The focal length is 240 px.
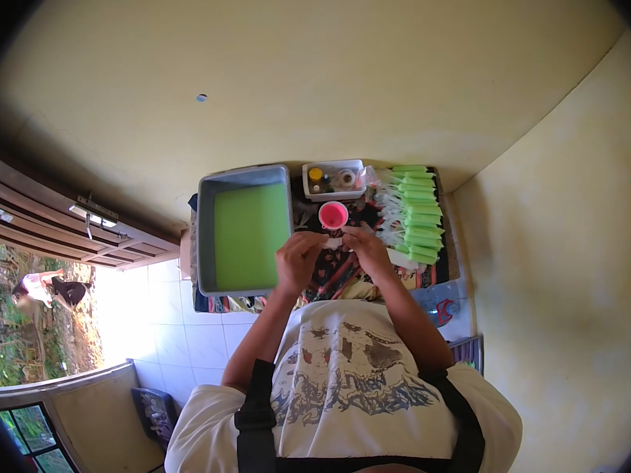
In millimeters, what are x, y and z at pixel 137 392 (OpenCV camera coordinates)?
(-1460, 1244, 1235)

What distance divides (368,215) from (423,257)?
0.24 m

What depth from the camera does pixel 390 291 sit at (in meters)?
0.45

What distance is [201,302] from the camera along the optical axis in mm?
773

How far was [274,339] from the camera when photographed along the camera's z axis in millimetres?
453

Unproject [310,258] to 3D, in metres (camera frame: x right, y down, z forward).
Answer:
(-0.010, 0.041, 0.461)

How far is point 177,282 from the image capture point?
1488 mm

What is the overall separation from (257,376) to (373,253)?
0.32m

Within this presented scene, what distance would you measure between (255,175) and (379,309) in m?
0.55

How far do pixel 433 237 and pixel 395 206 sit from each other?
17.0cm

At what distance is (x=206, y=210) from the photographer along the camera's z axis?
0.73 m

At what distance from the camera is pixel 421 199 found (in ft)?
2.59

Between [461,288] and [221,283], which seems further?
[461,288]

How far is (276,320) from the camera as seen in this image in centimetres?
45.3

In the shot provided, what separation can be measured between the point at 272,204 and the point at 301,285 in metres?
0.45

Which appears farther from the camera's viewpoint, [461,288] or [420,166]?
[461,288]

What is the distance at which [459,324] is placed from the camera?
113.8 centimetres

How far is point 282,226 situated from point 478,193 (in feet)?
3.05

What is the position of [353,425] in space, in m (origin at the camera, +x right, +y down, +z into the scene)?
(0.035, 0.188, 0.185)

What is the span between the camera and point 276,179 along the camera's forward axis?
79.4cm
